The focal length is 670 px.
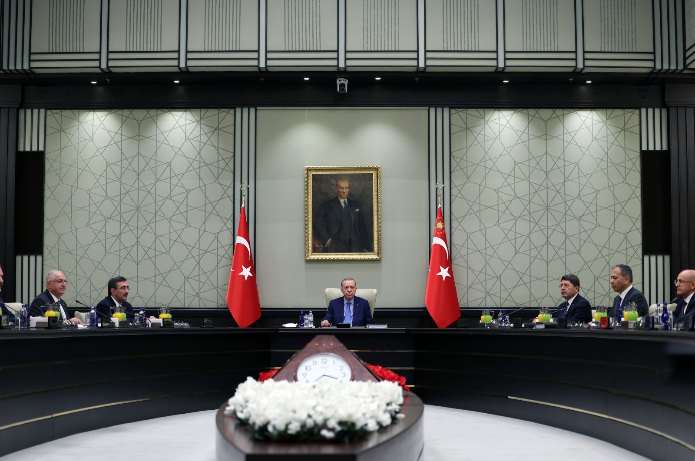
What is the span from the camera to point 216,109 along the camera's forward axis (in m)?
8.16

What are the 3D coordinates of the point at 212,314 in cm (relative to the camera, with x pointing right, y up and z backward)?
(-160, -99, -794)

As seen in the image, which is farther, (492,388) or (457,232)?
(457,232)

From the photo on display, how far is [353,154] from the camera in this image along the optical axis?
8.12 meters

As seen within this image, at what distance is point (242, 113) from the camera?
813cm

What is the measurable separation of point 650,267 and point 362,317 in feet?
11.6

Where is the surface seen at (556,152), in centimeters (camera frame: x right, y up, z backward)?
(251, 94, -808)

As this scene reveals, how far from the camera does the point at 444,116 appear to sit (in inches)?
320

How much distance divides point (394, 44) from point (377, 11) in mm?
440

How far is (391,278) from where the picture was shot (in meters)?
8.00

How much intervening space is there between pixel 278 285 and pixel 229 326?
0.76 meters

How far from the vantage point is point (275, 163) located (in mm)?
8109

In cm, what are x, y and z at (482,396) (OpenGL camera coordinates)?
(121, -148, -599)

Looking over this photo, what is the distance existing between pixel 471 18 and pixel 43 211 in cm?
557

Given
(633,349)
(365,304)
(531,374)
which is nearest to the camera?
(633,349)

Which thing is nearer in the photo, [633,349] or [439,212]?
[633,349]

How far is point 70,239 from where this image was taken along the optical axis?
802 centimetres

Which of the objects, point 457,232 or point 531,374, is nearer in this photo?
point 531,374

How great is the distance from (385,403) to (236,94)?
609cm

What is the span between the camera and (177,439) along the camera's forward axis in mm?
4680

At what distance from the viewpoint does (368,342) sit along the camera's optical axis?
21.6 ft

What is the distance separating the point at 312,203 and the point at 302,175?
37 centimetres

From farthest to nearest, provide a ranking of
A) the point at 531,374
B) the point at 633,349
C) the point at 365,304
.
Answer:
the point at 365,304
the point at 531,374
the point at 633,349
